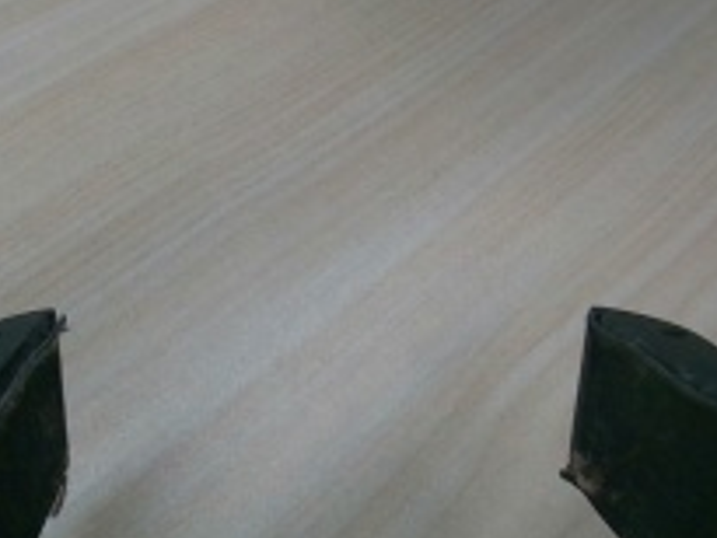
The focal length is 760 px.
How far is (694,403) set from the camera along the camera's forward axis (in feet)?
0.255

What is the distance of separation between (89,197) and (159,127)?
23 millimetres

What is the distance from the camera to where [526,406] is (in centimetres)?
13.5

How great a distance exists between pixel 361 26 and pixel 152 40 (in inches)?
1.96

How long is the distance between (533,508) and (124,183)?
96 millimetres

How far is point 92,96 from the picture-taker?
160mm

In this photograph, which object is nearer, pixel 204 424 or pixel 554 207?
pixel 204 424

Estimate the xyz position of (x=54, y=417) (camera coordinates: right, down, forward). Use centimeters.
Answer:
(-3.7, 1.8, 8.8)

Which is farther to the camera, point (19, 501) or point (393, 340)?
point (393, 340)

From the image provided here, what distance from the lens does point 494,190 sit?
0.530ft

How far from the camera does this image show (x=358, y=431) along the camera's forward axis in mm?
127

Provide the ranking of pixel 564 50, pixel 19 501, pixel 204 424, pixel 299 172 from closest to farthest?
pixel 19 501
pixel 204 424
pixel 299 172
pixel 564 50

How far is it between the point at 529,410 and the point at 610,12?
0.378 ft

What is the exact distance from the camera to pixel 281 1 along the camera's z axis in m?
0.185

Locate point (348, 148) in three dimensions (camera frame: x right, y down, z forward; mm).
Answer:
(-3, -25, 162)

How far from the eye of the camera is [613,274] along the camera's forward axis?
0.154m

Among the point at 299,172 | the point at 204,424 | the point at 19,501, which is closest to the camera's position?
the point at 19,501

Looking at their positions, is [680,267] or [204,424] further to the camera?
[680,267]

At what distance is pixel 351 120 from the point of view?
166 millimetres

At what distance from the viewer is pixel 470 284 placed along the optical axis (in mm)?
147

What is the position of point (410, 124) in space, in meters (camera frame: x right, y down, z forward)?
(0.011, -0.031, 0.169)

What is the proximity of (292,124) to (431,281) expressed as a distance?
0.153ft

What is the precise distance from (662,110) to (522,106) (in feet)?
0.107
